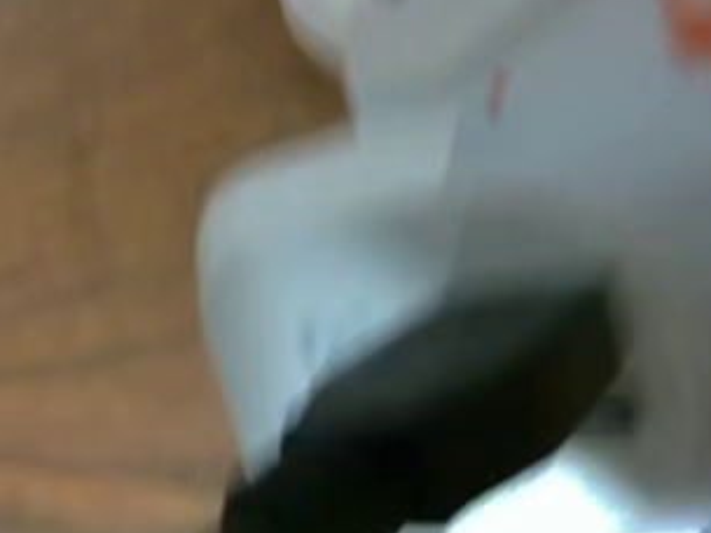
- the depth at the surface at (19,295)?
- 7.8 inches
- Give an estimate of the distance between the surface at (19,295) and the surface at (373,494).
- 7.1 inches
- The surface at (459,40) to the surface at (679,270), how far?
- 1.8 inches
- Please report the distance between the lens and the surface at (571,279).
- 2.6 inches
